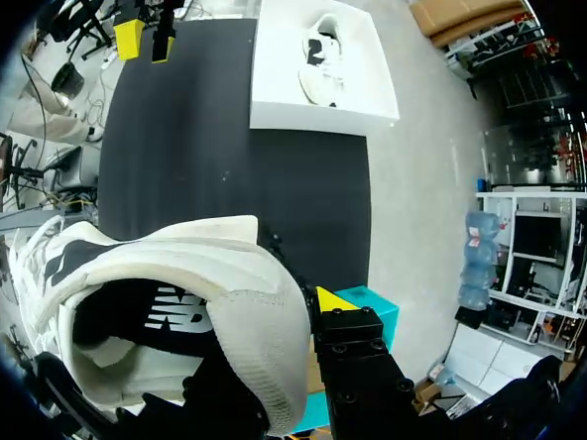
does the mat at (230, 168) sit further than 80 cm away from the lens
nope

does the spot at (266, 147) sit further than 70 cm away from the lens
nope

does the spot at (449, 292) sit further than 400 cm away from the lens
nope

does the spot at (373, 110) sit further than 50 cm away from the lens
nope

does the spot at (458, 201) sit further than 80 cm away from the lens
yep

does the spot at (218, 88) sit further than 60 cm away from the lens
nope

